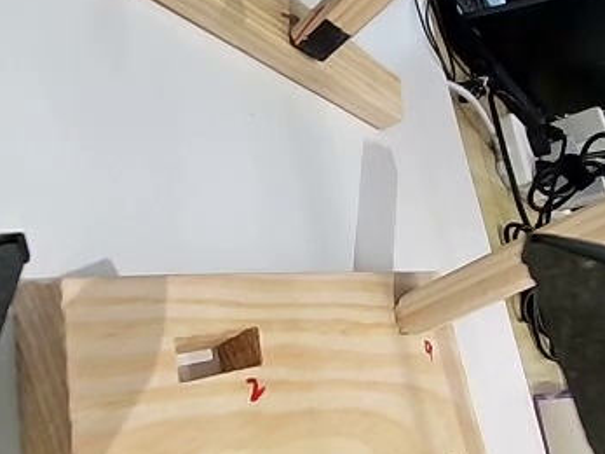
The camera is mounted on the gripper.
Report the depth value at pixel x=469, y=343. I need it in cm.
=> ~38.0 centimetres
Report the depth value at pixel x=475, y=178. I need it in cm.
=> ~55.3 centimetres
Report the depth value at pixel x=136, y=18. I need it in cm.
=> ~20.5 centimetres
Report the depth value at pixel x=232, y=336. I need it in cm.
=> ~17.7 centimetres
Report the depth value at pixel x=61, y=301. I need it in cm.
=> ~12.4 centimetres
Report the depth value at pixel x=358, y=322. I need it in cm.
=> ~22.5 centimetres
